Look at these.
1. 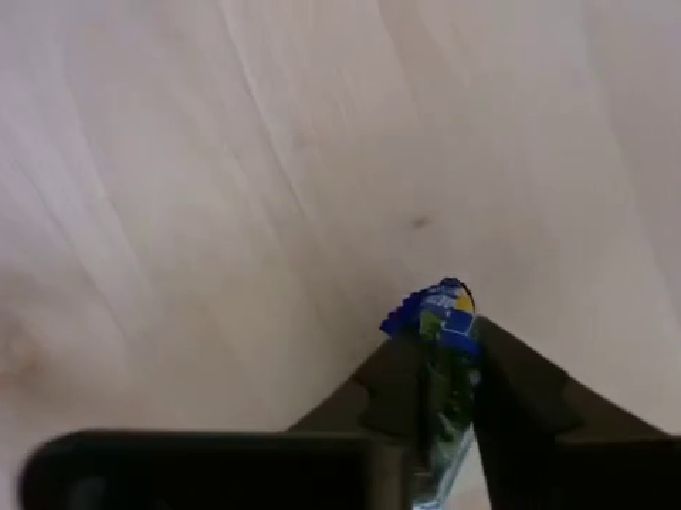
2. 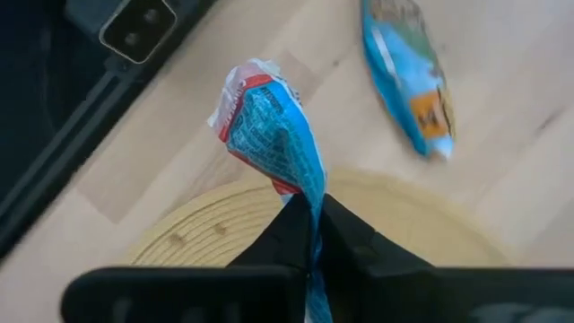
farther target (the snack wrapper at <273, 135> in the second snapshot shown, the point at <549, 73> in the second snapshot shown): the point at <549, 73> in the second snapshot shown
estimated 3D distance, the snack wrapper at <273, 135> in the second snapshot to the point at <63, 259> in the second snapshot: 21.6cm
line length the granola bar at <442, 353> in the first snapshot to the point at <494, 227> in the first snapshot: 5.1cm
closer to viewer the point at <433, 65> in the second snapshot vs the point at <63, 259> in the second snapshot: the point at <433, 65> in the second snapshot
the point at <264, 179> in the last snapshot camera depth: 20.4cm
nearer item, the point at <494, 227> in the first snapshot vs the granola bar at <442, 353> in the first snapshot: the granola bar at <442, 353> in the first snapshot
